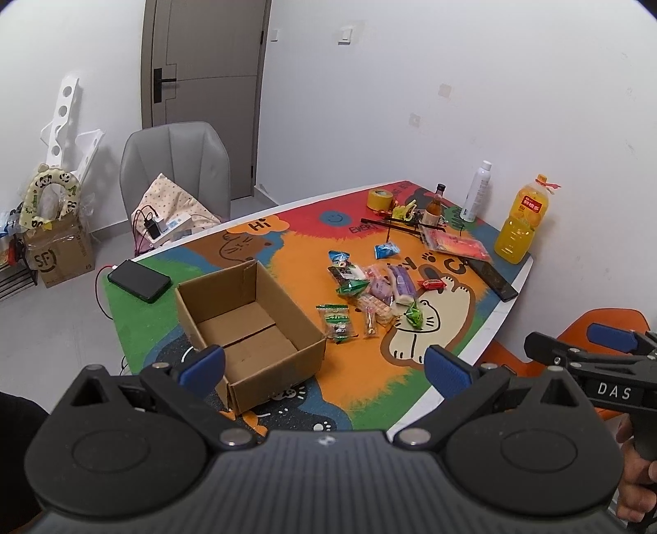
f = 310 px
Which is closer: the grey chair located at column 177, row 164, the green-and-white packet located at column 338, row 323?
the green-and-white packet
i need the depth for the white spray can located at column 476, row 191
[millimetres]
About 959 mm from the camera.
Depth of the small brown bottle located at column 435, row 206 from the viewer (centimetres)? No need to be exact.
Looks like 89 cm.
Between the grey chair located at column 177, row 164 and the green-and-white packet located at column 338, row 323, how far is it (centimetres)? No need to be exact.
roughly 103 cm
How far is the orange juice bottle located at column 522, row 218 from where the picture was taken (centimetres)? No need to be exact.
Its depth is about 77 cm.
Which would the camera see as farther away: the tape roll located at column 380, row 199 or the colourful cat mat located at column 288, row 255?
The tape roll is more distant.
